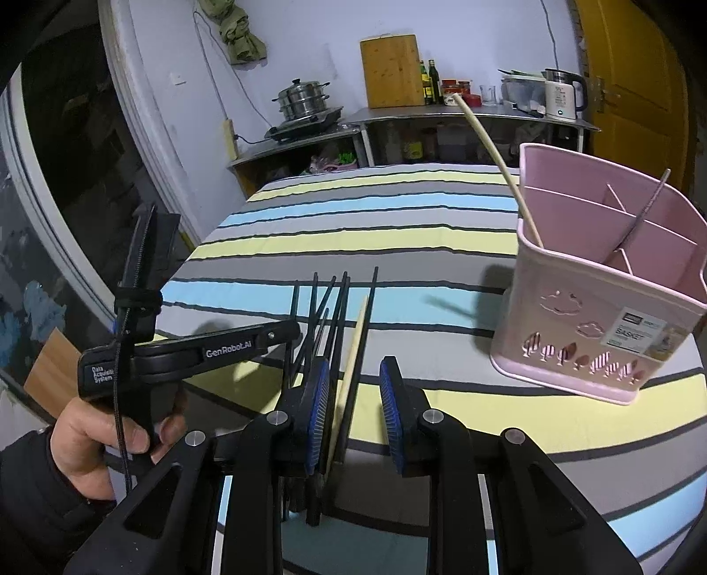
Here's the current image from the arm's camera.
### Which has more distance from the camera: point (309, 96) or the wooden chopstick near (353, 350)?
point (309, 96)

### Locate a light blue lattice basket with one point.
light blue lattice basket not visible

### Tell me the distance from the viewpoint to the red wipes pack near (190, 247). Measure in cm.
not in this picture

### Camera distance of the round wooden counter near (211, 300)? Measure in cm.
no round wooden counter visible

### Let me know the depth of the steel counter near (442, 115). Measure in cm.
around 88.1 cm

